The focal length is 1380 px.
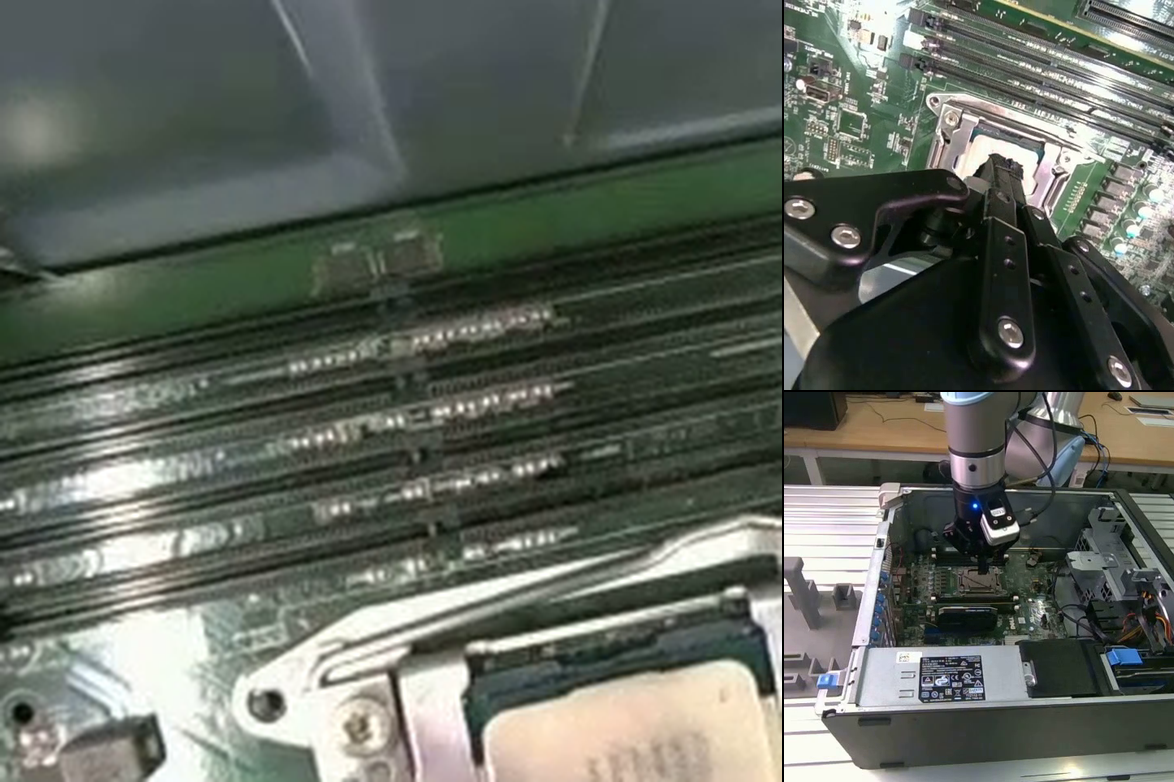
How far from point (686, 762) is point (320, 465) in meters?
0.06

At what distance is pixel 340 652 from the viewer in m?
0.19

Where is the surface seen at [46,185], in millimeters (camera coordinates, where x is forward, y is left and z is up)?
(167, 38, 23)

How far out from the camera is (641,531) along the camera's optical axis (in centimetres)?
18.9

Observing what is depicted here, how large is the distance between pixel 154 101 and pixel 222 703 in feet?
0.30

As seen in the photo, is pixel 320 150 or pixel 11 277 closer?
pixel 320 150

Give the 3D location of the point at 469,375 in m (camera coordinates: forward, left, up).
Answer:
(0.191, -0.011, 0.002)

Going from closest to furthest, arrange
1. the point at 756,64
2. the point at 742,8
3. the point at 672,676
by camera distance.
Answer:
1. the point at 742,8
2. the point at 756,64
3. the point at 672,676

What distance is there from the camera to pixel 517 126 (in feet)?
0.53

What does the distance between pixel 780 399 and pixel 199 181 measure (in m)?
0.08

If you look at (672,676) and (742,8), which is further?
(672,676)

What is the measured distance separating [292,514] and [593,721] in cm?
5.0

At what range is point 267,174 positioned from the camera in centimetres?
18.0

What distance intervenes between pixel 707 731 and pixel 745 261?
6.6 cm

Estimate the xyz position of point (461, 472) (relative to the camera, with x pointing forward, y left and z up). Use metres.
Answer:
(0.191, -0.010, -0.011)

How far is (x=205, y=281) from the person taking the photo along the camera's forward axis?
7.67 inches

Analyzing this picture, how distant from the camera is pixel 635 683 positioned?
0.599ft

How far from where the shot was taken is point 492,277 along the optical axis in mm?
192

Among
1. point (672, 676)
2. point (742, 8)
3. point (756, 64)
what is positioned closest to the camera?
point (742, 8)

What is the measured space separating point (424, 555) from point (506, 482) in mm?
15

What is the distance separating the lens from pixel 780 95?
172 millimetres

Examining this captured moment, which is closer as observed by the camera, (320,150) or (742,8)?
(742,8)

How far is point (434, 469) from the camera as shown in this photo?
19.2 centimetres
